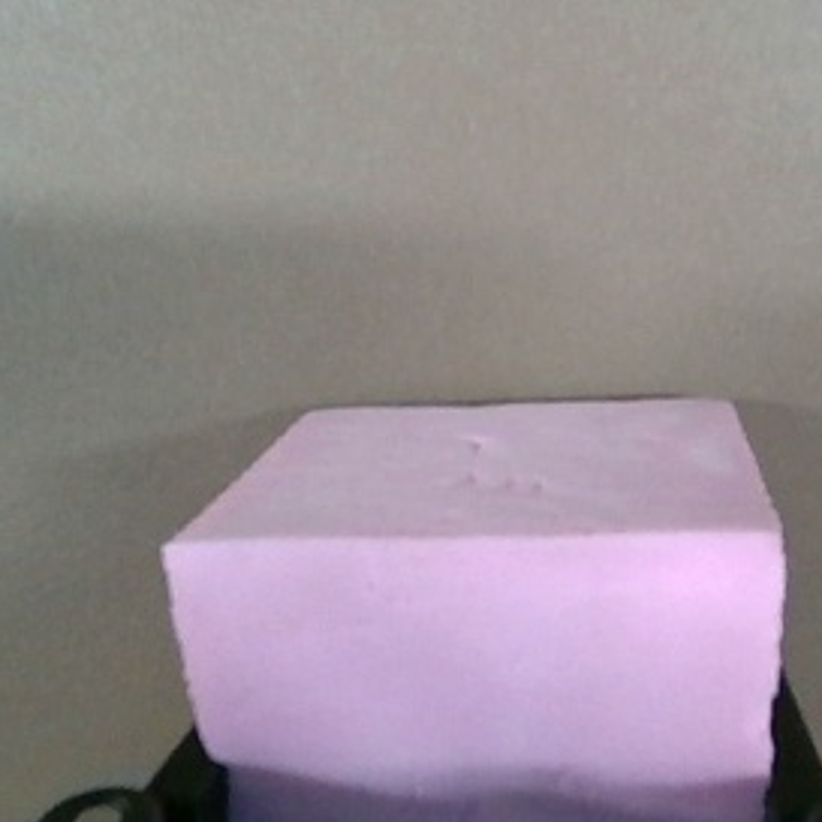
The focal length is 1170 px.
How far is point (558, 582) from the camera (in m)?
0.113
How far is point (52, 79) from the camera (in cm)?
17.2
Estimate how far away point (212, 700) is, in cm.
11.8
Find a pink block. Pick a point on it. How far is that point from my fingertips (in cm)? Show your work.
Where the fingertips would meet: pixel (514, 746), depth ~ 16.4 cm
Pink block: pixel (480, 630), depth ~ 11.4 cm
Forward = object depth - fingertip depth = 11.4 - 16.4 = -5.0 cm
Right of the fingertips ~ 0.0 cm
Down from the fingertips ~ -3.0 cm
Straight-line distance = sqrt(forward**2 + right**2 + down**2) = sqrt((-5.0)**2 + 0.0**2 + (-3.0)**2) = 5.8 cm
